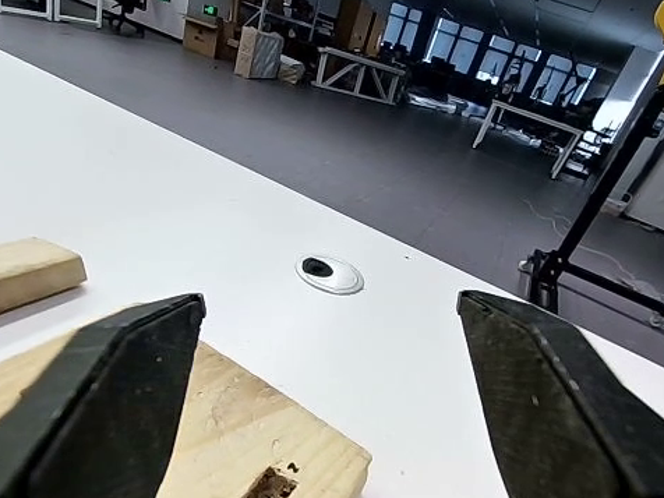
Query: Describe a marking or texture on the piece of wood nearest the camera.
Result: It has a visible wood grain with a dark, rough hole near its end.
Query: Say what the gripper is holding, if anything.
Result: Nothing
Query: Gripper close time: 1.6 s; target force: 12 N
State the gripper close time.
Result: The gripper close time is 1.6 s.
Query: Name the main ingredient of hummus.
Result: Chickpeas
Query: In terms of distance from the camera, does the spot at pixel (430, 428) exceed the round table grommet @ (331, 275)? Answer in JSON.
Result: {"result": false}
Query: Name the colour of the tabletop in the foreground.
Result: White
